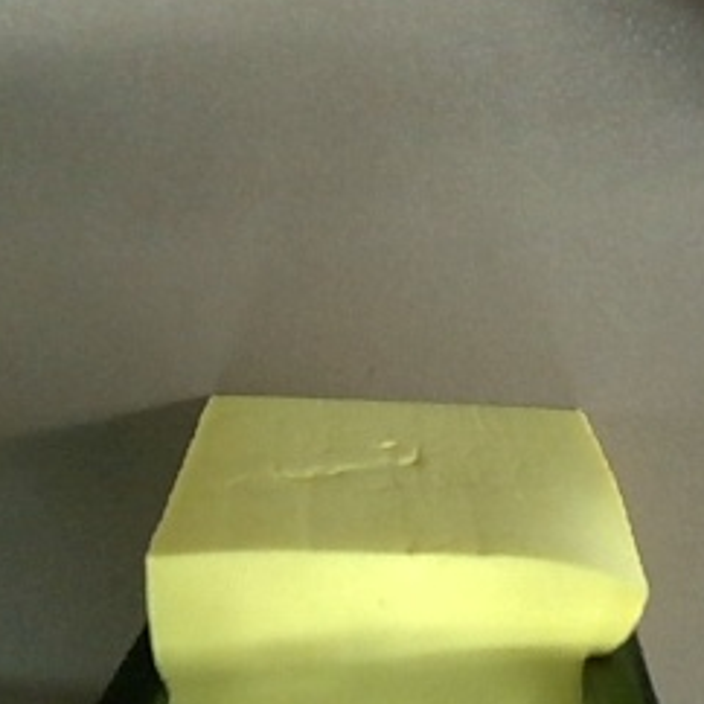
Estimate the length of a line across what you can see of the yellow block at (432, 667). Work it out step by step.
Actual size ≈ 5.0 cm
Endpoints: (161, 667), (580, 667)
Size in pixels = 580 - 161 = 419 px
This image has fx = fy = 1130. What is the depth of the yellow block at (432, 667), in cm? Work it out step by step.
Distance = focal length · actual size / size in pixels = 1130 · 5.0 / 419 = 13.5 cm
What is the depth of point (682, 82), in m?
0.181
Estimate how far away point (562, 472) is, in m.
0.164
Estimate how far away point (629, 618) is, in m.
0.137
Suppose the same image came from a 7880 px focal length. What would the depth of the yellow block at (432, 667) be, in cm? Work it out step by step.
Distance = focal length · actual size / size in pixels = 7880 · 5.0 / 419 = 94.0 cm
